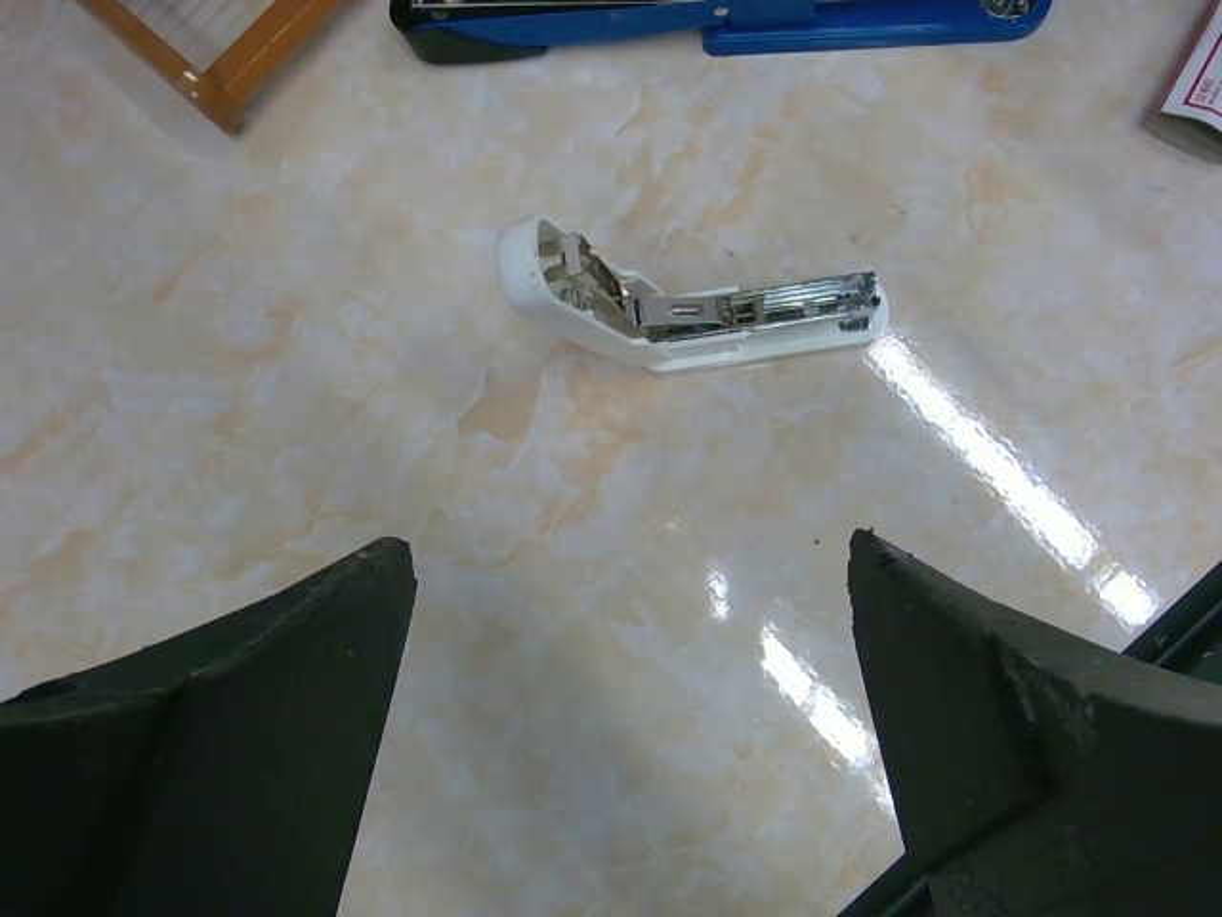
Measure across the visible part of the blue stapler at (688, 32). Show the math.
True size: about 27.9 cm
Endpoints: (401, 32), (1032, 32)
Size in pixels = 1032 - 401 = 631 px
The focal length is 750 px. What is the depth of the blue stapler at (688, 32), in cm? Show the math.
Distance = focal length * true size / size in pixels = 750 * 27.9 / 631 = 33.2 cm
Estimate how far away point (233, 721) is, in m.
0.08
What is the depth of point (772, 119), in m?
0.33
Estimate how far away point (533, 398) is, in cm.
32.3
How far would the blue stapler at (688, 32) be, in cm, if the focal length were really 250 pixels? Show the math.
Distance = focal length * true size / size in pixels = 250 * 27.9 / 631 = 11.1 cm
